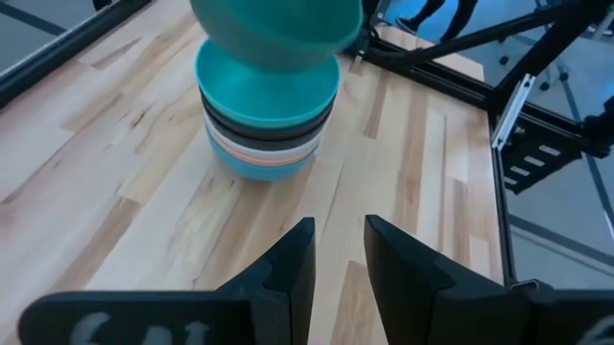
The end effector reaches the cyan bowl at pixel (242, 95) with its fingertips after moving 78 millimeters to the left, 26 millimeters up and 217 millimeters forward.
The Euclidean distance from the gripper fingertips to the cyan-blue bowl at pixel (270, 173) is 260 millimeters.
Relative to the jaws, the side-to-side position of the black bowl at pixel (289, 133) is 32 millimeters to the left.
From the lens, the black bowl at pixel (289, 133) is about 313 millimeters away.
